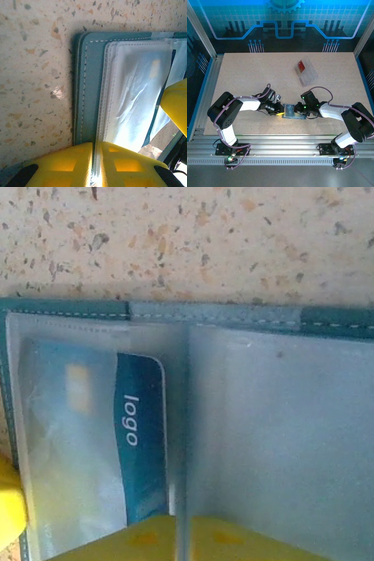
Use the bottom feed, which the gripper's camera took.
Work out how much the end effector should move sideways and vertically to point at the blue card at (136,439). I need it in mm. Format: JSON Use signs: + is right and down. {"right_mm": -11, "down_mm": -12}
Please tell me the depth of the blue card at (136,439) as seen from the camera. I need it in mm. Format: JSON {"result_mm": 104}
